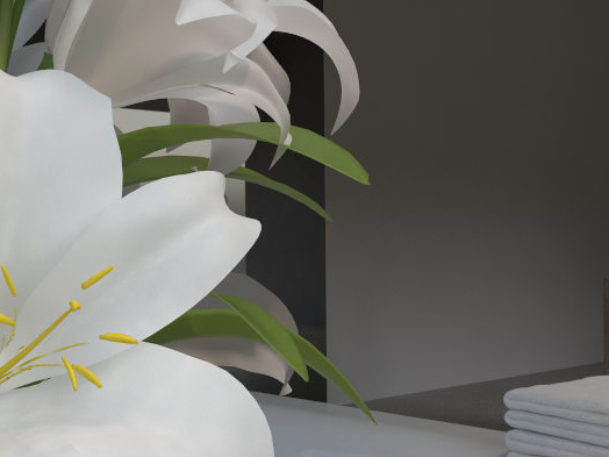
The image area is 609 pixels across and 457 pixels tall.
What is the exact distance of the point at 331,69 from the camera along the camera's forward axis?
212 inches

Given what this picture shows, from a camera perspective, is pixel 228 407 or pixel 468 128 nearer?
pixel 228 407

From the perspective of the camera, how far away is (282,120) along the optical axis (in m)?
0.43

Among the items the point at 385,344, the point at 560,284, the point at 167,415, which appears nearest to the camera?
the point at 167,415

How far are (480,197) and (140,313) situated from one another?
19.6 feet

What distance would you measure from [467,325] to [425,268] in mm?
515

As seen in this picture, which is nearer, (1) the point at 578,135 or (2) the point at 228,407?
(2) the point at 228,407

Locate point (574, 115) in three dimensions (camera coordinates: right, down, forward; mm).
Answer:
(1790, -745, 6962)

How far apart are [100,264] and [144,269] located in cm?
2

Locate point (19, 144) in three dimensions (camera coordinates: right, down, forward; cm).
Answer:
(-10, -3, 38)

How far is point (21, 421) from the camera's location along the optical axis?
1.25ft

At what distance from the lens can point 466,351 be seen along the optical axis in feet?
20.1

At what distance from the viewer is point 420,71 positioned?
5.87 m

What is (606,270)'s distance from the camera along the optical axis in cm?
722

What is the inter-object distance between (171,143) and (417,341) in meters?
5.45

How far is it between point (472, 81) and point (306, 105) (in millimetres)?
1390

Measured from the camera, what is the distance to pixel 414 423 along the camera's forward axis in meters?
2.08

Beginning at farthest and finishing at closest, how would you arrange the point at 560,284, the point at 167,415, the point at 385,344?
the point at 560,284
the point at 385,344
the point at 167,415

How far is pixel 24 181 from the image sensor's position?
378mm

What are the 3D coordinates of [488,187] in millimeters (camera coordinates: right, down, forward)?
(1111, -244, 6304)

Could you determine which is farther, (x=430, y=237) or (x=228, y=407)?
(x=430, y=237)

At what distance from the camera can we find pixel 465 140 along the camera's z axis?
20.2 feet

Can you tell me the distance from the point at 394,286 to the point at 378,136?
2.71 ft
